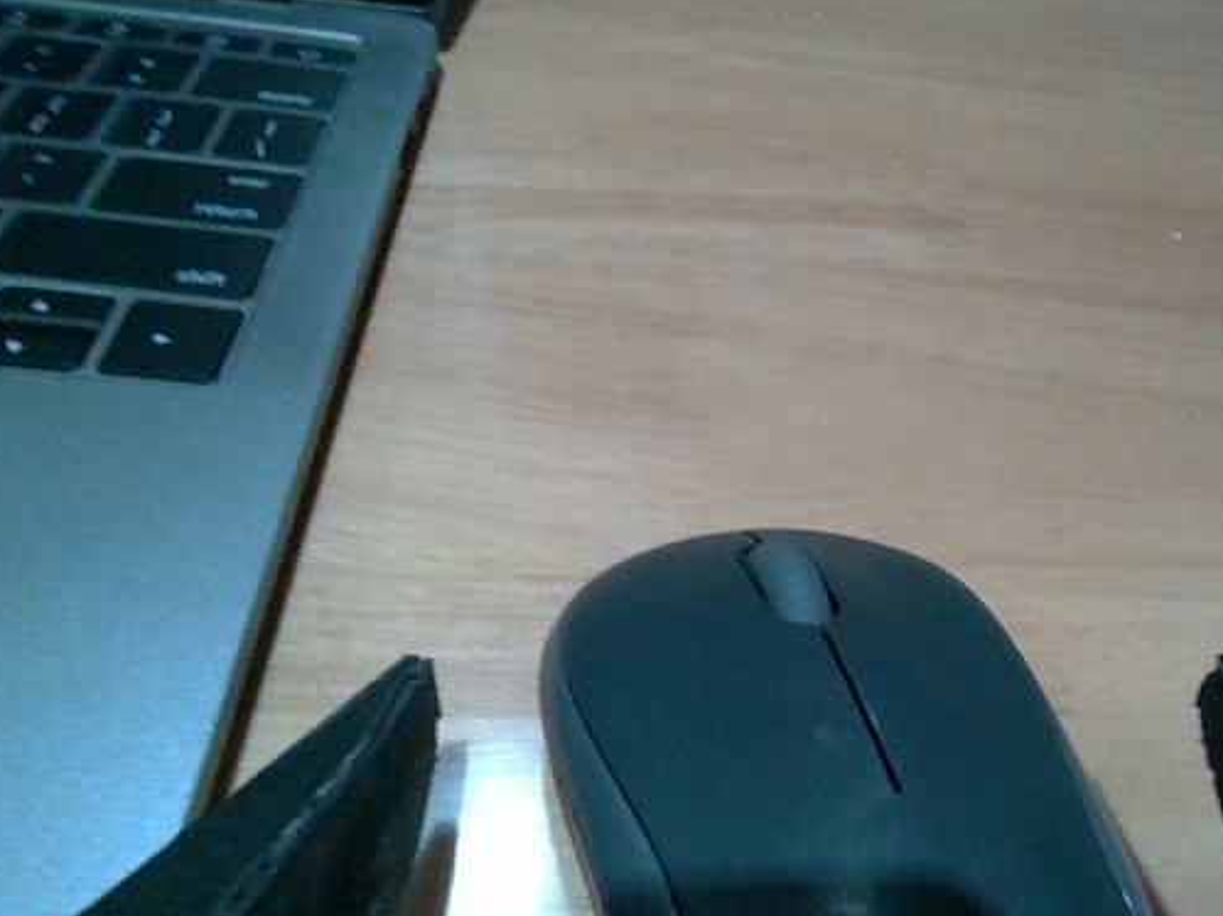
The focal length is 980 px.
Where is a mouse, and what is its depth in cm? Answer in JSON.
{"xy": [855, 846], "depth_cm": 9.0}
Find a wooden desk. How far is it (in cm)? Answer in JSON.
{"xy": [976, 291], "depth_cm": 21.0}
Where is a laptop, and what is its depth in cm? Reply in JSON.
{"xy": [114, 342], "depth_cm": 14.6}
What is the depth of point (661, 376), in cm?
17.8
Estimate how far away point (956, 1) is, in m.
0.312
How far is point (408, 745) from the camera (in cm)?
9.3
